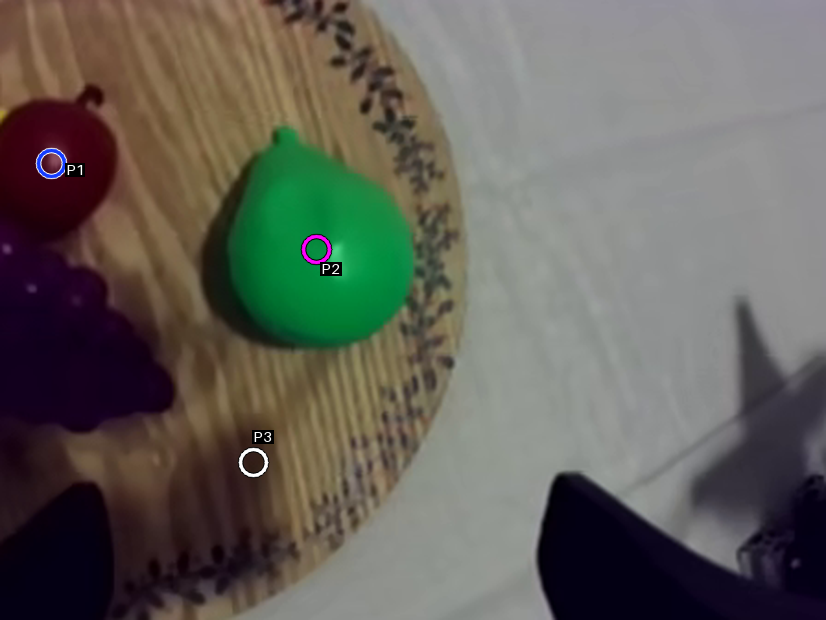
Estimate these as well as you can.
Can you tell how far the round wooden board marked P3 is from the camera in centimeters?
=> 29.2
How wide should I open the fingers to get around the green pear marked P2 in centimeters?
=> 7.0
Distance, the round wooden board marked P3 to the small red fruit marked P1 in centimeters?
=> 14.4
